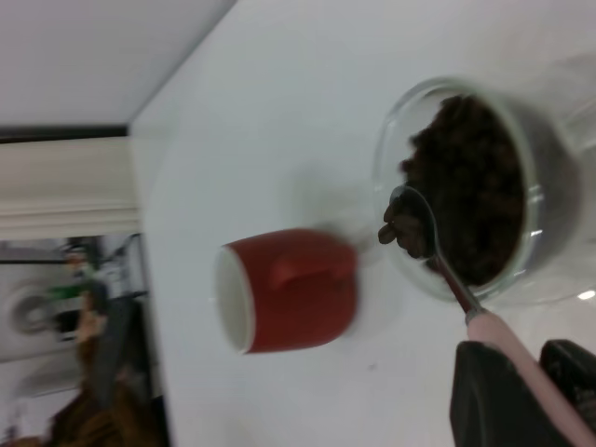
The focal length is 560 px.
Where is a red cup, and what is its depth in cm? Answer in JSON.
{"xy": [286, 292], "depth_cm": 37.4}
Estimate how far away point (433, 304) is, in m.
0.343
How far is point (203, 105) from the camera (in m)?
0.660
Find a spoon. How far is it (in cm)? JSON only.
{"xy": [563, 413], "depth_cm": 11.4}
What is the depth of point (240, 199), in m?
0.593
